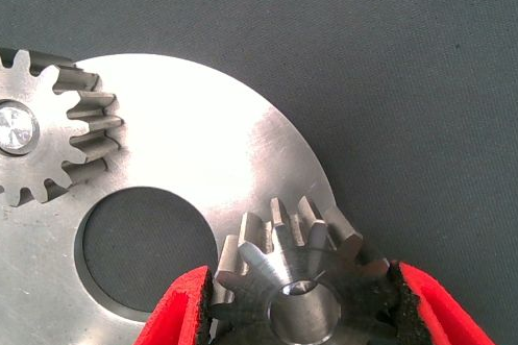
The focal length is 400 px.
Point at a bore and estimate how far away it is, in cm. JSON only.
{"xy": [11, 128], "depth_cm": 10.3}
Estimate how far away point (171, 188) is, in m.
0.134
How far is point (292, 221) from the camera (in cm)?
11.0
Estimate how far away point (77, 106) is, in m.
0.104
